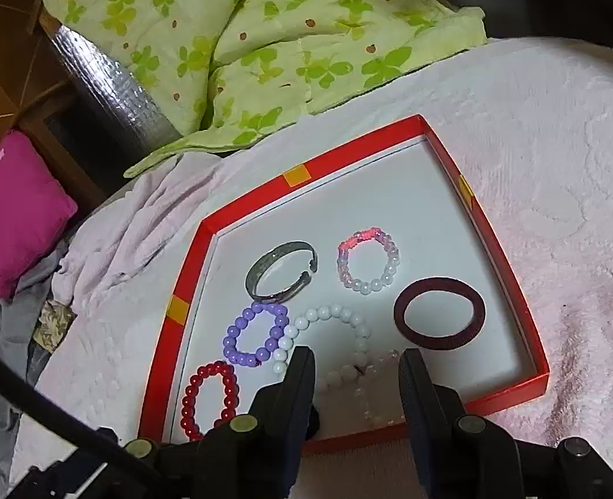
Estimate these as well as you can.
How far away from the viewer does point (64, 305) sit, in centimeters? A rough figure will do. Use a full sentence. From the lens, point (64, 305) is about 65 centimeters away.
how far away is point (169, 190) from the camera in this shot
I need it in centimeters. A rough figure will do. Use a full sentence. Measured from the camera, point (169, 190) is 57 centimeters away.
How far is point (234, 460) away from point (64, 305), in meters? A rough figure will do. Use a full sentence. A straight line from point (234, 460) to point (64, 305) would be 0.78 meters long.
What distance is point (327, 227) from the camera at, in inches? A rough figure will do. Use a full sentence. The depth of point (327, 227) is 12 inches.
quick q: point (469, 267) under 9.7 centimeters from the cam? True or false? false
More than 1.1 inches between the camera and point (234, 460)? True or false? true
